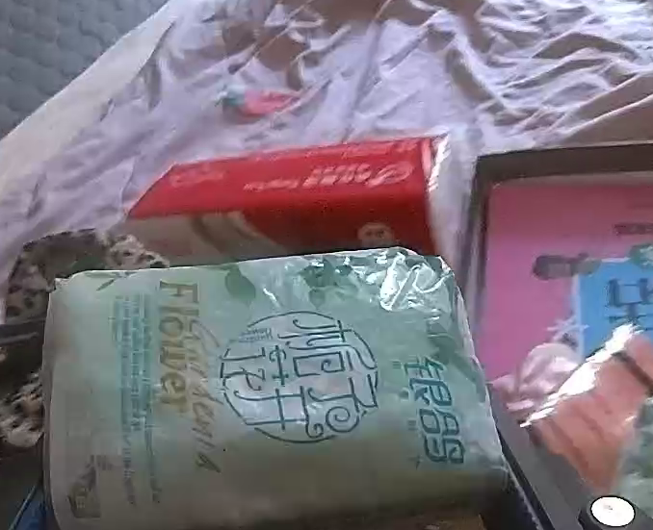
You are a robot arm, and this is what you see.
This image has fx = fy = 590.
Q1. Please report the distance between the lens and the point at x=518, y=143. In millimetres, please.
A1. Estimated at 397 millimetres.

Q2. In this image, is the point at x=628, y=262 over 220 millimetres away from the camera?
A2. Yes

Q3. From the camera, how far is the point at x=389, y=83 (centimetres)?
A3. I'd estimate 50.3 centimetres.

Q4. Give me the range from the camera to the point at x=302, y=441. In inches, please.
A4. Close to 3.5 inches.

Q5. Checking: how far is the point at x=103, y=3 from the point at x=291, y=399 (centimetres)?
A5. My estimate is 110.1 centimetres.

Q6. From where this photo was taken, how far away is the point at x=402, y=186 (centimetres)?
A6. It's roughly 26.4 centimetres from the lens.

